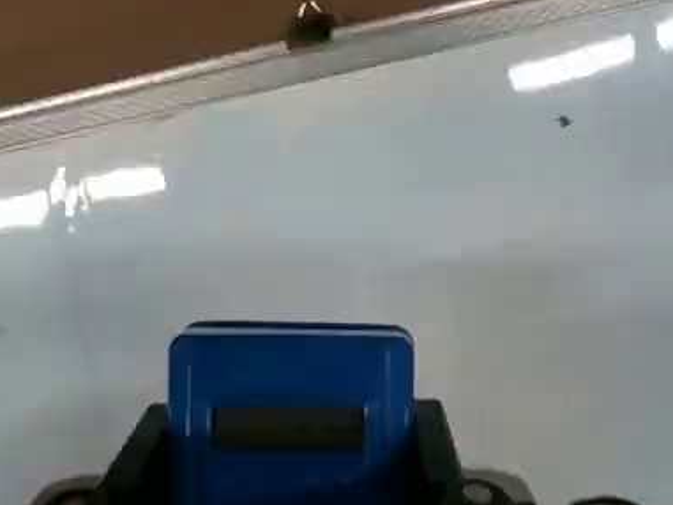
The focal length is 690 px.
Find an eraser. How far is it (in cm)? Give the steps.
Position in the image: (292, 438)
Endpoints: (173, 463), (399, 465)
Apparent span = √((399 - 173)² + (465 - 463)²) = 226 px
True span ≈ 4.3 cm
Distance from the camera = focal length × true span / apparent span = 690 × 4.3 / 226 = 13.1 cm
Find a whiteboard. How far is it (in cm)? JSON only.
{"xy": [476, 200], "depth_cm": 23.8}
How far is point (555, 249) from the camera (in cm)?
23.5
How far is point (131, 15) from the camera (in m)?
0.26
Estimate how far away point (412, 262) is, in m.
0.24
